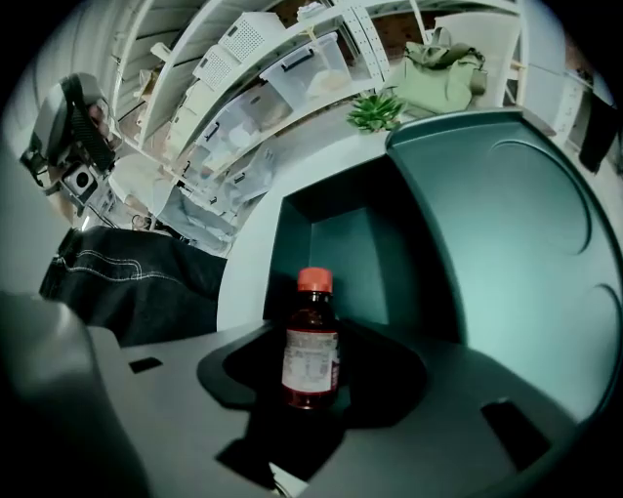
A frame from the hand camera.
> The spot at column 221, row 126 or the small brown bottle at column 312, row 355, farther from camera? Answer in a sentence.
It would be the spot at column 221, row 126.
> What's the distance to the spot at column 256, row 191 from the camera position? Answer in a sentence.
The depth is 54.3 in.
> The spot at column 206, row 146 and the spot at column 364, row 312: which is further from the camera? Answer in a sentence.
The farther one is the spot at column 206, row 146.
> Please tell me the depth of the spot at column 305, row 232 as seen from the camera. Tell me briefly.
Close to 6.6 in.
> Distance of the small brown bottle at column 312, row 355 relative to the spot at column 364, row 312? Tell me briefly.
Best guess: 2.3 in.
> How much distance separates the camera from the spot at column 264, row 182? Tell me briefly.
Approximately 49.2 in.
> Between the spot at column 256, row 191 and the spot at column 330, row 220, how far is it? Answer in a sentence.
I'd say 56.9 in.
